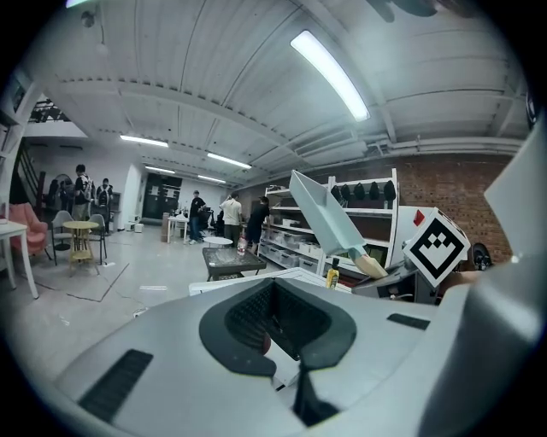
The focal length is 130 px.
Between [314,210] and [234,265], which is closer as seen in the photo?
[314,210]

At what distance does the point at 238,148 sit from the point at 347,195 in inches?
120.67

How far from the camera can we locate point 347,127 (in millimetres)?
1731

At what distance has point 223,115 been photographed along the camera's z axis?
5.879 ft

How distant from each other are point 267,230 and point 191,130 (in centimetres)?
322.0

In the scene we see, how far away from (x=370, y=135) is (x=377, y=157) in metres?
0.48

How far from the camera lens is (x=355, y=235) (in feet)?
0.95

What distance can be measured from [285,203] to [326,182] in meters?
1.48

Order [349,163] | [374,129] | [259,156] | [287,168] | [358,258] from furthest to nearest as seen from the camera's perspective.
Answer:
[287,168], [259,156], [349,163], [374,129], [358,258]

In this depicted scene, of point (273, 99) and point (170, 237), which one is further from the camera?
point (170, 237)

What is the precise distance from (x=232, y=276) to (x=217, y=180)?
5258 millimetres

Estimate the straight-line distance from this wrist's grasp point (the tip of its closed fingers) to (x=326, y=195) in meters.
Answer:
0.32

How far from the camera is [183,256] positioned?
8.892 feet

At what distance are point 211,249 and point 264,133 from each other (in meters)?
2.29

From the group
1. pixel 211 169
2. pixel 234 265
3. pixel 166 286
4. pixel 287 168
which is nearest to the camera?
pixel 234 265

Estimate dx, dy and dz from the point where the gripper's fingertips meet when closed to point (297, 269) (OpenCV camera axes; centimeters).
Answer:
(19.6, 36.8, 86.7)

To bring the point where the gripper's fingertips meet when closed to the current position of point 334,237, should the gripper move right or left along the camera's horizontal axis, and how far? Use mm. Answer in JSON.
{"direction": "right", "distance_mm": 97}

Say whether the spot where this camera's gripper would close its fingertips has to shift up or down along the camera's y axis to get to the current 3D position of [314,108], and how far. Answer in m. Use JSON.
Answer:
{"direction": "up", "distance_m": 1.788}

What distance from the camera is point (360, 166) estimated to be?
2.28m

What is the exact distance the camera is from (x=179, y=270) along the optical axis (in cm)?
203.2

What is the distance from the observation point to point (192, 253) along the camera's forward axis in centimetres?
302.1

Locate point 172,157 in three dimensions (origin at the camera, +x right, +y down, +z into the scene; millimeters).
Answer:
(-3944, -2346, 4059)

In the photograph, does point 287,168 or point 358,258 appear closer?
point 358,258

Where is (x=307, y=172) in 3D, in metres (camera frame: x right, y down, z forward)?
(0.976, -1.235, 3.435)

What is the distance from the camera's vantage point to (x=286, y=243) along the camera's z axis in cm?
276.3

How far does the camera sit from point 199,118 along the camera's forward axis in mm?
2079

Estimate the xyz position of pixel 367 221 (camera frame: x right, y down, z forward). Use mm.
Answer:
(1768, 88, 2066)
